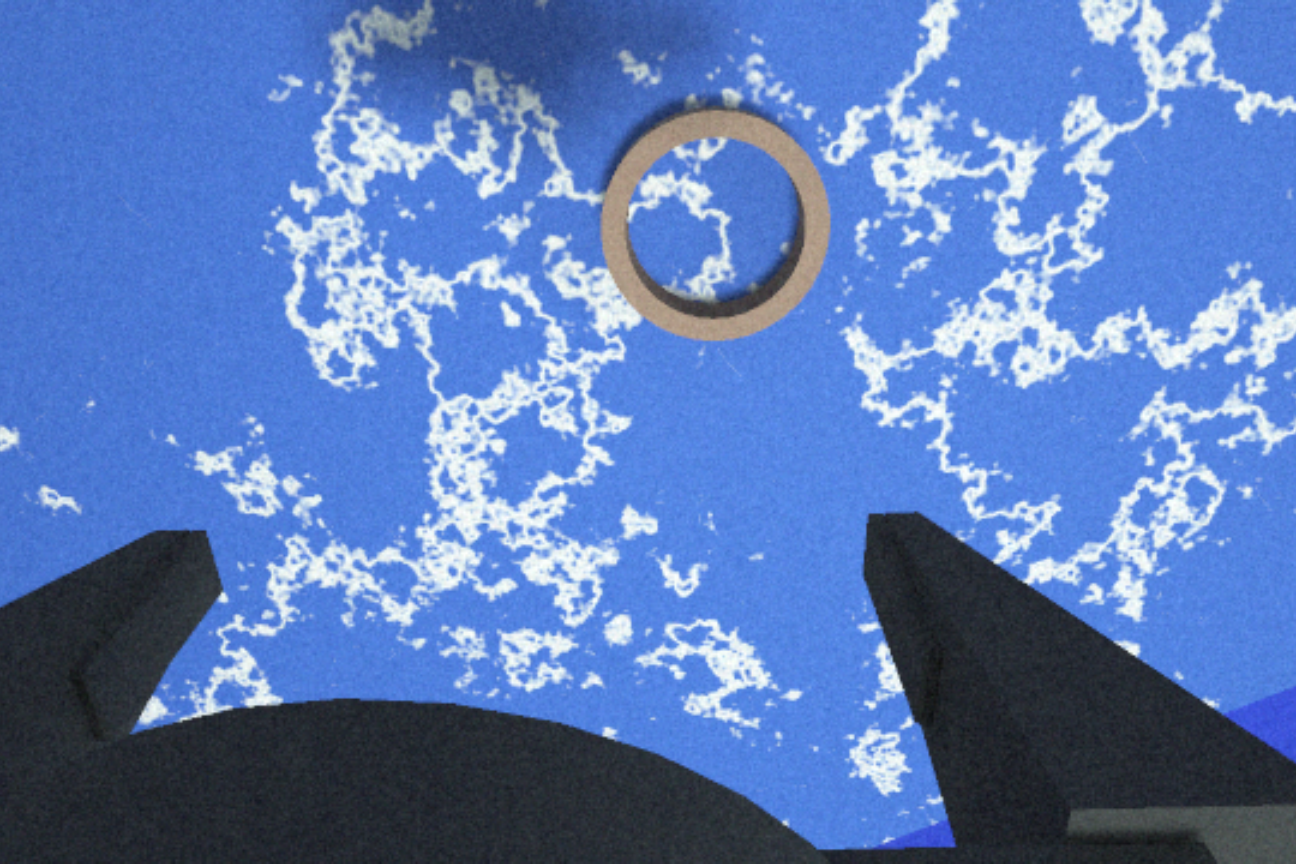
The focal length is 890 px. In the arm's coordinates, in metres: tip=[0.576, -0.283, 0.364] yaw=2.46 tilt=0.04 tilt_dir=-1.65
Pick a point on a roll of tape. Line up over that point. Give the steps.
Roll of tape: at (733, 310)
Spot straight below the gripper: (635, 196)
Error right in the picture ~ 0.043 m
Error up in the picture ~ -0.049 m
Picture right, in the arm's axes = (cos(yaw), sin(yaw)) = (cos(2.46), sin(2.46)) = (-0.777, 0.630)
Picture up, in the arm's axes = (-sin(yaw), cos(yaw)) = (-0.630, -0.777)
Move = error right * picture right + error up * picture up = 0.043 * (-0.777, 0.630) + (-0.049) * (-0.630, -0.777) = (-0.003, 0.065) m
New position = tip + move = (0.576, -0.283) + (-0.003, 0.065) = (0.573, -0.218) m
Distance to move = sqrt((-0.003)**2 + 0.065**2) = 0.065 m
Lined up before the move (within 0.02 m)? 0.065 >= 0.02, so no
